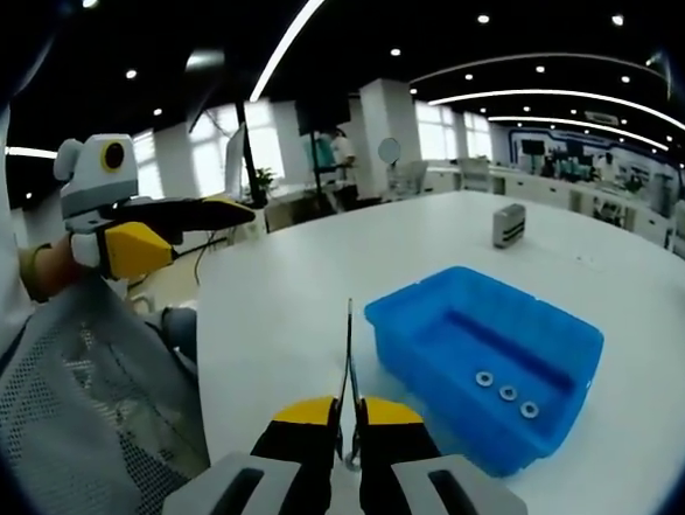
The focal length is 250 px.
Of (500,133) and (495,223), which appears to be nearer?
(495,223)

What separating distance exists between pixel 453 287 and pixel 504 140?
7.31 metres

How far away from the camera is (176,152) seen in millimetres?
3207

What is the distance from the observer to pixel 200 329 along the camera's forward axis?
27.6 cm

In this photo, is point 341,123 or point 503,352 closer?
point 503,352

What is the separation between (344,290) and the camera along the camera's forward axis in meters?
0.33

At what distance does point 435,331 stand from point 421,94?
5882 millimetres

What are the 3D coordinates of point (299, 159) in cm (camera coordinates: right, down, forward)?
(-78.9, -181.2, 424.5)

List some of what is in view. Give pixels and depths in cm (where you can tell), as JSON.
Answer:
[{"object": "rectangular blue plastic container", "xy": [438, 350], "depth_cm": 19.3}, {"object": "thin metal tweezers", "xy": [350, 353]}]

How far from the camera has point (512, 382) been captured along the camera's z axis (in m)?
0.14

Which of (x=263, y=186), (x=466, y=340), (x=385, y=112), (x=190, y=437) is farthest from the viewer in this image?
(x=385, y=112)

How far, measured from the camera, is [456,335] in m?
0.21

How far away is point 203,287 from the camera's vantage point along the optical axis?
0.41 m

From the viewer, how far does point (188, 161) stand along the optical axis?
334.9 centimetres

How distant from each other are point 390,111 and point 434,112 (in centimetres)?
201.6

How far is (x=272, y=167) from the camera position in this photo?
13.318 ft

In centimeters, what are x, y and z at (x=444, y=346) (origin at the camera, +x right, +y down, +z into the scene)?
(9.1, 7.8, 19.8)

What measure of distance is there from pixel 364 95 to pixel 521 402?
477.1 centimetres
